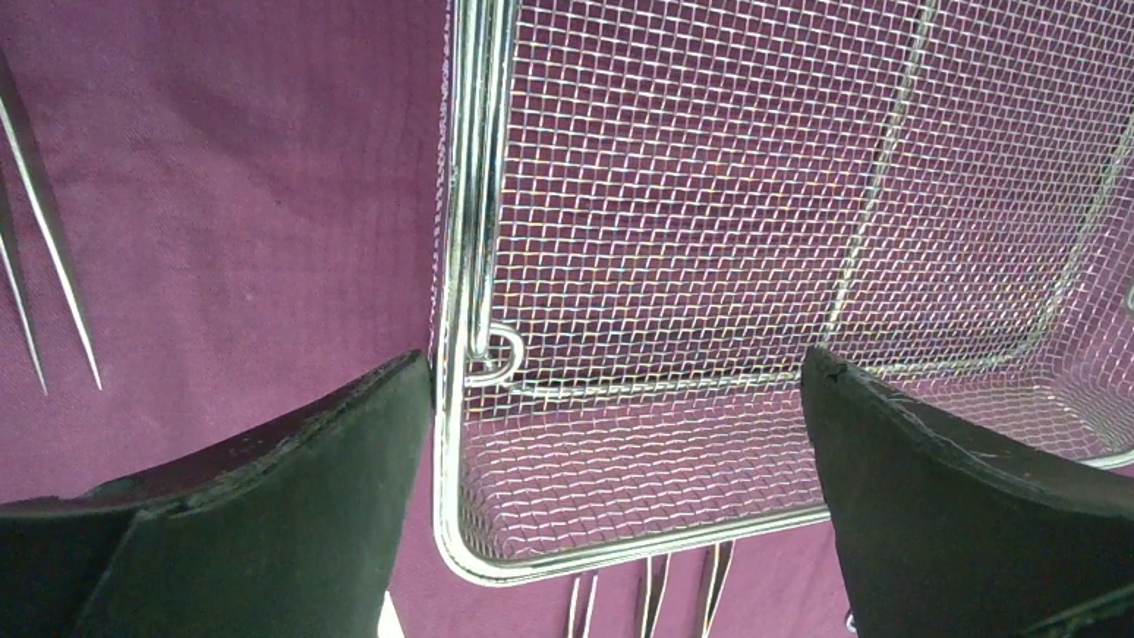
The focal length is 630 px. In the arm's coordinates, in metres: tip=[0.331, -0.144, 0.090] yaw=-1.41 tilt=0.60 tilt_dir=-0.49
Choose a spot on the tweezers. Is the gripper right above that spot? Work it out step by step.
Tweezers: at (18, 128)
Spot straight below the gripper: (534, 258)
Error right in the image ~ -0.123 m
Error up in the image ~ 0.052 m
Image right, in the arm's axes = (cos(yaw), sin(yaw)) = (cos(-1.41), sin(-1.41)) = (0.160, -0.987)
Image up, in the arm's axes = (-sin(yaw), cos(yaw)) = (0.987, 0.160)
Move = error right * image right + error up * image up = -0.123 * (0.160, -0.987) + 0.052 * (0.987, 0.160) = (0.032, 0.130) m
New position = tip + move = (0.331, -0.144) + (0.032, 0.130) = (0.363, -0.014) m
Length of the move = sqrt(0.032**2 + 0.130**2) = 0.134 m
Lined up (within 0.02 m)? 0.134 >= 0.02, so no
